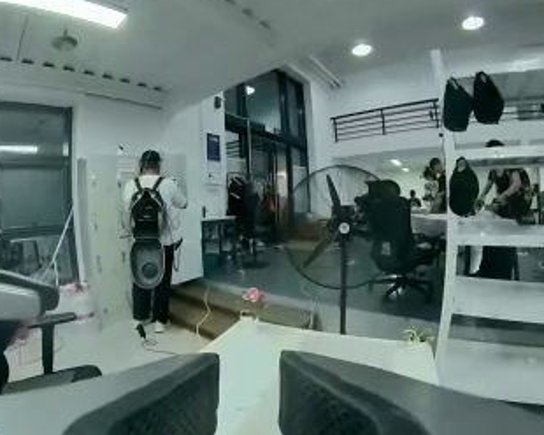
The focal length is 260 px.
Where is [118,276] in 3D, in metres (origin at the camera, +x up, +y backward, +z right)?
(-0.619, -2.499, -1.609)

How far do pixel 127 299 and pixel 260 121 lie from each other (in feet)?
13.388

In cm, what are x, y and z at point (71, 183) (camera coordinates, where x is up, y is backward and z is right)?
(41.1, -260.3, -232.6)

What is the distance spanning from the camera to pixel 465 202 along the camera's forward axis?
1.155 m

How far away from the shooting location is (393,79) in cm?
564.5

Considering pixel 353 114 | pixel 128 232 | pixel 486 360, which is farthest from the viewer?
pixel 353 114

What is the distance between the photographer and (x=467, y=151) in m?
1.158

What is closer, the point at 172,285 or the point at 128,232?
the point at 128,232

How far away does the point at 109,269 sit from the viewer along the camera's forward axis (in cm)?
242.9

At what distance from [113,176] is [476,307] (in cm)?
314.2

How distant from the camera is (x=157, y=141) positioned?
3214 mm

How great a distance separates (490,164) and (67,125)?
3904 millimetres

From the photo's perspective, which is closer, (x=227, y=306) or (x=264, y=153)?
(x=227, y=306)

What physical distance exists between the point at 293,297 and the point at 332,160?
5.167m

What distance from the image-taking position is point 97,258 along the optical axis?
91.98 inches

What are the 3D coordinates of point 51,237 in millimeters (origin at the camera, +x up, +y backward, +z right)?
(-219, -2422, -2458)

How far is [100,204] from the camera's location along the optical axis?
236.7 centimetres

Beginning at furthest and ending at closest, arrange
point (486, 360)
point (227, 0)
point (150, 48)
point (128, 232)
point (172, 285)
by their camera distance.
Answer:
point (172, 285) > point (128, 232) > point (150, 48) > point (227, 0) > point (486, 360)

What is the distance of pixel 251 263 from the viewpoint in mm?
4126

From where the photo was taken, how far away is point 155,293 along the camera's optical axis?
2475 millimetres

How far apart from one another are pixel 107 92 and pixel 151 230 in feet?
5.837

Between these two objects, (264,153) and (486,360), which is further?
(264,153)

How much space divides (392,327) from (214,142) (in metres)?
3.477
